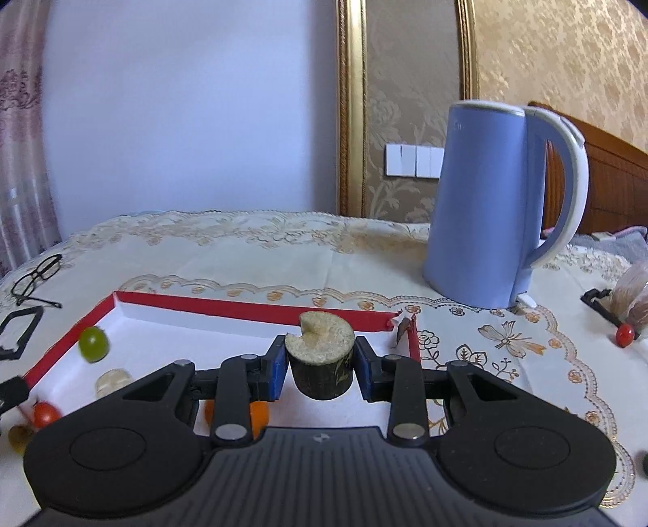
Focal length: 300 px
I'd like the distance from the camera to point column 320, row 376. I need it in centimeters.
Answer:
12.3
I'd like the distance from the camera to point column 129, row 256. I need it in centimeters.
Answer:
46.1
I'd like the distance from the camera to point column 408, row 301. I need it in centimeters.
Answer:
33.8
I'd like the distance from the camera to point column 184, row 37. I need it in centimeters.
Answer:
68.8
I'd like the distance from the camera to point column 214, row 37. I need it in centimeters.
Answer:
69.8
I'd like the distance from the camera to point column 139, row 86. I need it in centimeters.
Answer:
75.0
